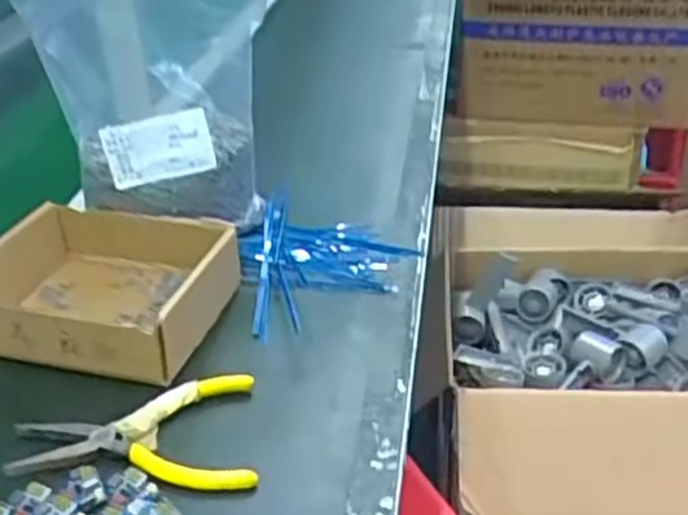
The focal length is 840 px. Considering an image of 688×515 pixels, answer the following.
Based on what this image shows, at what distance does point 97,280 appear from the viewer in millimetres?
693

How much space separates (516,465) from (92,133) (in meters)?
0.65

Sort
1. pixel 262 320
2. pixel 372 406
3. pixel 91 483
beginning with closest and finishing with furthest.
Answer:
pixel 91 483 < pixel 372 406 < pixel 262 320

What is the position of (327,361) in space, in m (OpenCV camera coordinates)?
(-0.012, 0.074, 0.598)

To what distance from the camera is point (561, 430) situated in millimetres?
1046

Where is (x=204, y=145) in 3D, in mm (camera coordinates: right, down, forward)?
(-111, -89, 672)

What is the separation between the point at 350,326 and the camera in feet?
2.08

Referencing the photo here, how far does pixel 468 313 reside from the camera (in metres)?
1.31

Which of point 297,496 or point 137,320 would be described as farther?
point 137,320

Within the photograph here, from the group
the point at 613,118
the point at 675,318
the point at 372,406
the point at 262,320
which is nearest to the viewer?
the point at 372,406

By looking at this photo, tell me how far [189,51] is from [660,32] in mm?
1196

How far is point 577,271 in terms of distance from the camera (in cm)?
142.9

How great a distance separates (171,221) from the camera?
2.215ft

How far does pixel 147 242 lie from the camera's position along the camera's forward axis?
0.70 meters

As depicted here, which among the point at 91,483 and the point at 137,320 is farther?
the point at 137,320

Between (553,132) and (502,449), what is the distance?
98.8 centimetres

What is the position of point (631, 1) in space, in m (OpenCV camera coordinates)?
(0.545, -0.485, 1.592)

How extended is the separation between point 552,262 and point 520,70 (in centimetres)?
54.4

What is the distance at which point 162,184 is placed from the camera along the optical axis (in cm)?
67.8

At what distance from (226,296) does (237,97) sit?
178 mm

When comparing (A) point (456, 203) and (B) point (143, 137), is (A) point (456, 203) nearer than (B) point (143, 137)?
No

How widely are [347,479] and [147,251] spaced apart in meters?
0.30

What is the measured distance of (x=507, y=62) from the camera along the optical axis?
1.79m
